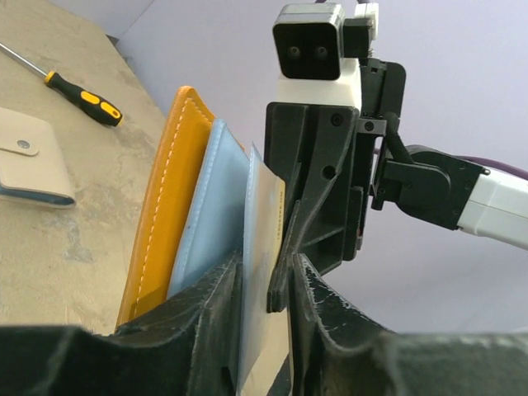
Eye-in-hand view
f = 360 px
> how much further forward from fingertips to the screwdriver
33.5 centimeters.
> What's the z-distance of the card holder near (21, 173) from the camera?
31.5 centimeters.
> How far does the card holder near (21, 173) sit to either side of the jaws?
22.8 centimeters to the left.
